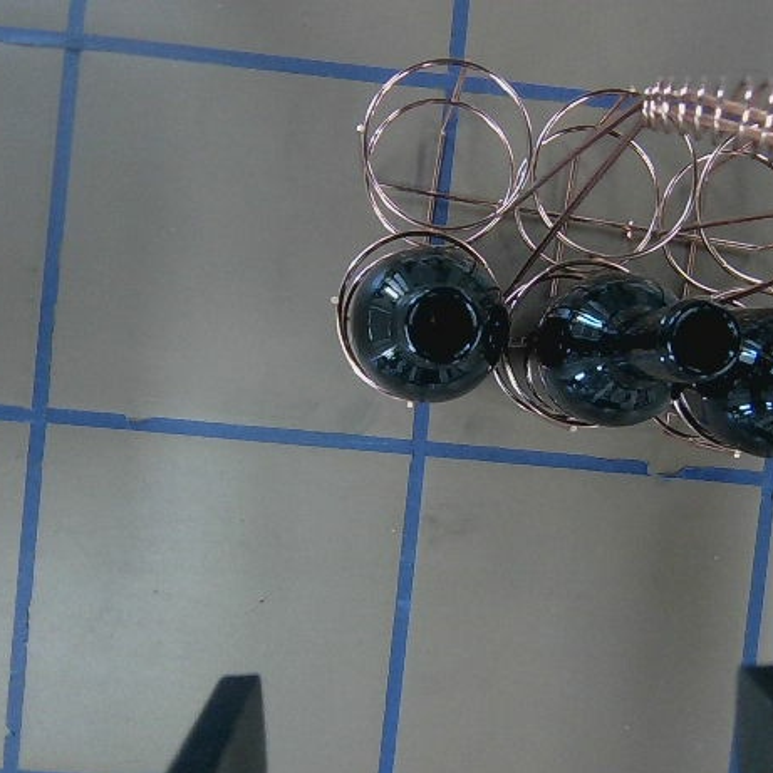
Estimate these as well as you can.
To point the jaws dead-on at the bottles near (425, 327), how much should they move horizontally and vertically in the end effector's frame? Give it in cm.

It's 1.6 centimeters to the left and 7.4 centimeters up.

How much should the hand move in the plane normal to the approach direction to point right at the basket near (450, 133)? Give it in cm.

In the end effector's frame, pointing the fingers straight at the basket near (450, 133) calls for a shift of 0.4 centimeters to the left and 20.1 centimeters up.

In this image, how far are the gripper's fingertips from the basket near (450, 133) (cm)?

Something like 41.5 centimeters.

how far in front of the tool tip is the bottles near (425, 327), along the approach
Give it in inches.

Looks like 4.0 inches.

